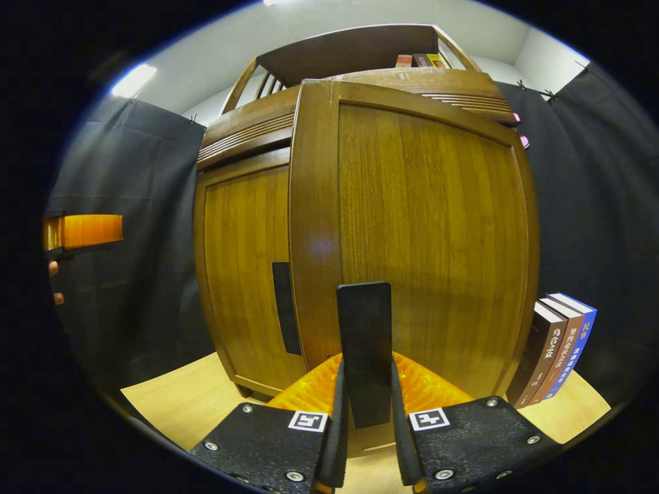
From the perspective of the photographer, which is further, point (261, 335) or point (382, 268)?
point (261, 335)

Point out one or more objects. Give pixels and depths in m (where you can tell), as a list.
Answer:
- shoe cabinet (242, 261): 0.346 m
- wooden bench (174, 405)

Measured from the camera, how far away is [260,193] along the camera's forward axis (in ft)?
1.07

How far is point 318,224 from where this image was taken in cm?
16.1

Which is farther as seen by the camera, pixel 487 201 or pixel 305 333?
pixel 487 201

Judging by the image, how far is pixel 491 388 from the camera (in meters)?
0.21

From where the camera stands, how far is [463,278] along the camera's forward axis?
0.629ft

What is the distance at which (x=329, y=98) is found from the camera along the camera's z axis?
158 mm

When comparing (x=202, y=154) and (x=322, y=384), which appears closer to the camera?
(x=322, y=384)

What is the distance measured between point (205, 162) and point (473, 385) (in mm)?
625

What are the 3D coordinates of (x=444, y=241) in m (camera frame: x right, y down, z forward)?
(0.108, -0.006, 0.188)

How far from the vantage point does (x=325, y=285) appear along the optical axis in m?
0.16

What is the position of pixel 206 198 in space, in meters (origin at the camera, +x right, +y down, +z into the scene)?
(-0.235, -0.103, 0.362)

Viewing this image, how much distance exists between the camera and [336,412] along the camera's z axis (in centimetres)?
7.1

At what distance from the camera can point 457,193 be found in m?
0.19

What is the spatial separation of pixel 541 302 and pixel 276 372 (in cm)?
59.9

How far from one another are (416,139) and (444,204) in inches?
3.10

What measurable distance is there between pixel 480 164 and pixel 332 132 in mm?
165
